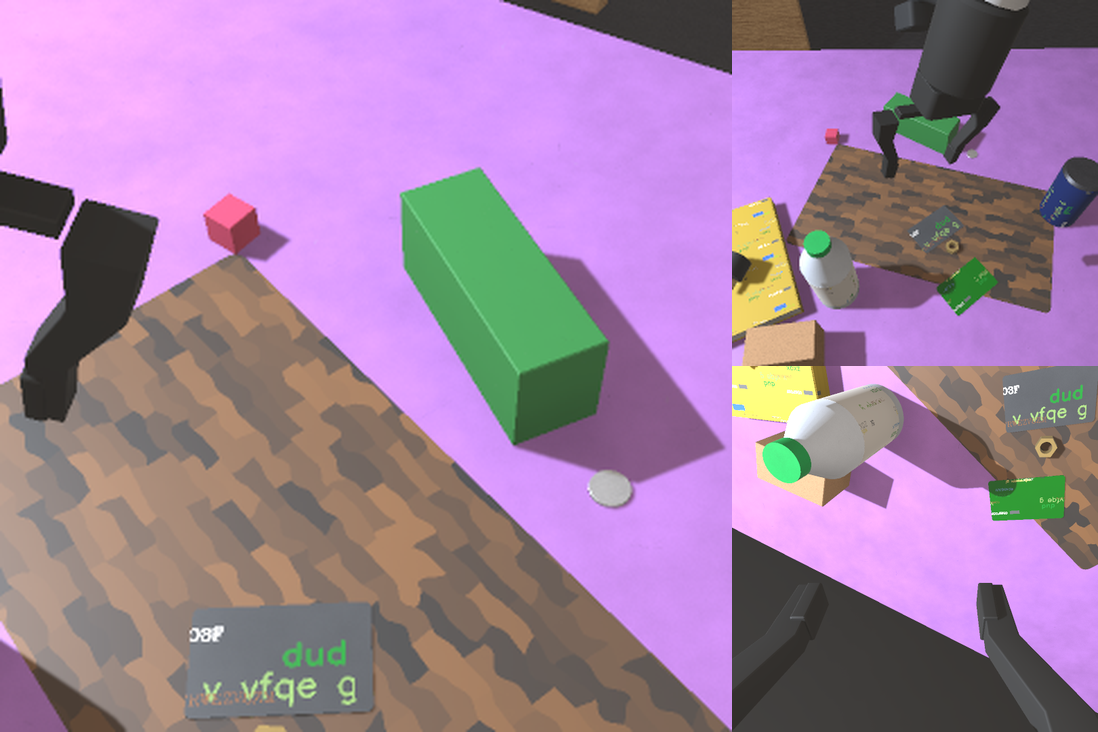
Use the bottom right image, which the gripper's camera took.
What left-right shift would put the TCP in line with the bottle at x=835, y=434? 6.7 centimeters left.
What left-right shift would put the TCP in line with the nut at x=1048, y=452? 12.8 centimeters right.
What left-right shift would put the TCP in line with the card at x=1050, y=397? 12.2 centimeters right.
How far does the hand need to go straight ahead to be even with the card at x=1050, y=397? About 23.4 centimeters.
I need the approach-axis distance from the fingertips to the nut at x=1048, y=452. About 22.4 centimeters.
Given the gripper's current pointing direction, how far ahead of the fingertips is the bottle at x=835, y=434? About 15.1 centimeters.
